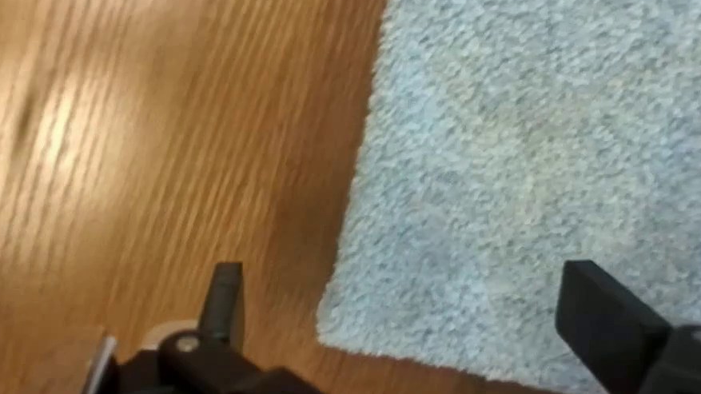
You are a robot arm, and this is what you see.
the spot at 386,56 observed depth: 196 mm
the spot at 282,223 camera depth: 205 mm
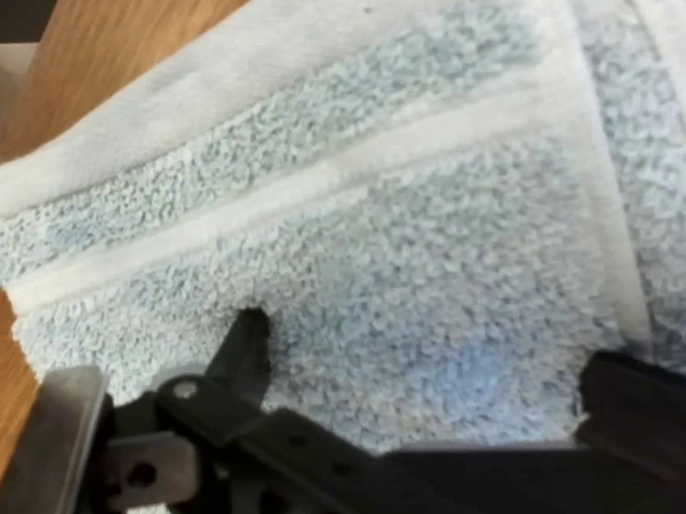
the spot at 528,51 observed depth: 115 mm
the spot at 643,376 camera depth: 114 mm
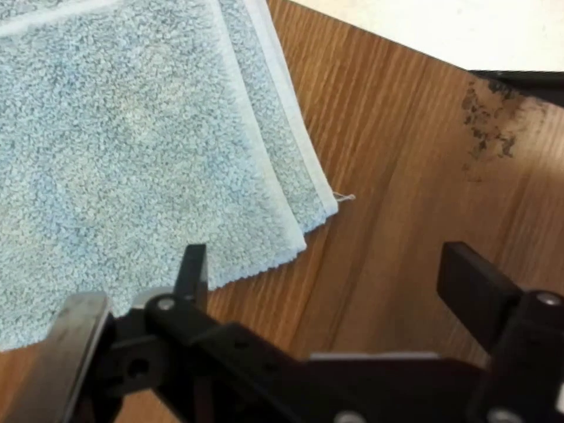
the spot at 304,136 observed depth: 228 mm
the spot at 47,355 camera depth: 89 mm
